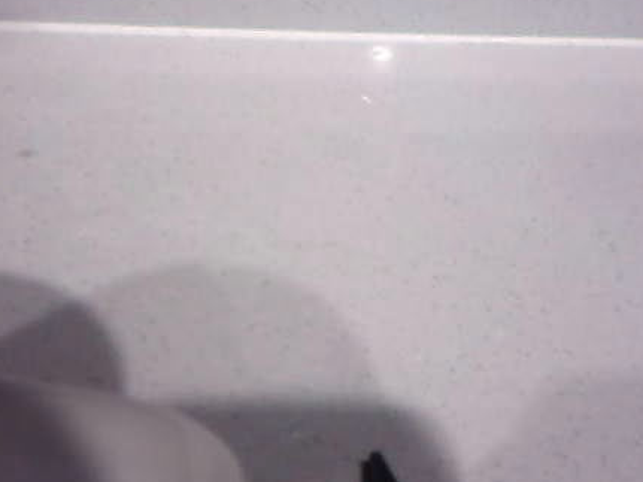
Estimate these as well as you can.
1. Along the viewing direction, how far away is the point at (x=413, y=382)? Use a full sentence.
The camera sees the point at (x=413, y=382) at a depth of 6.8 inches.
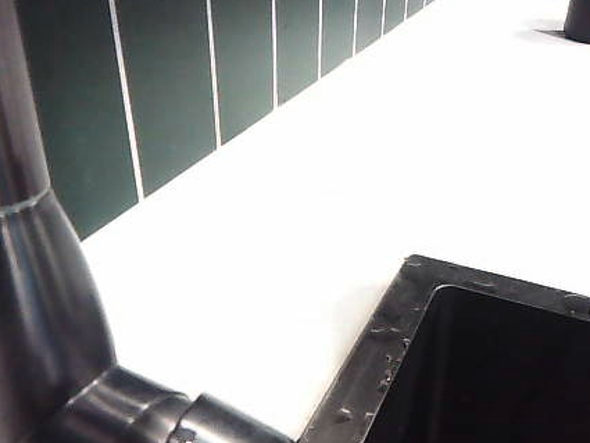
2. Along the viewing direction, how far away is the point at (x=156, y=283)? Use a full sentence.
The camera sees the point at (x=156, y=283) at a depth of 13.9 inches.
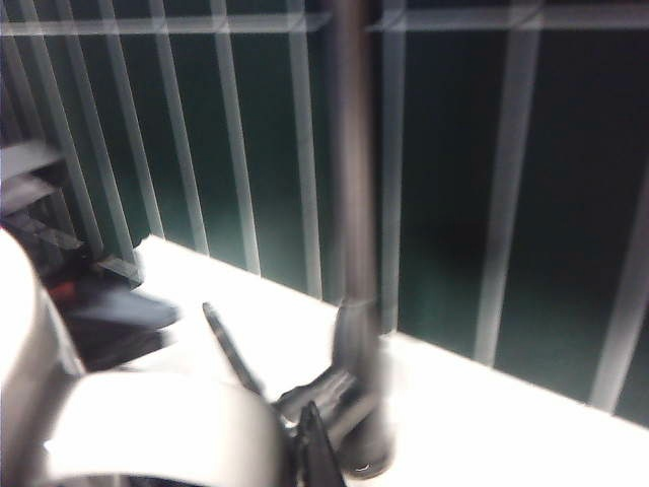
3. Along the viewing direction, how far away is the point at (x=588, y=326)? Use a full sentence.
The camera sees the point at (x=588, y=326) at a depth of 11.1 inches.
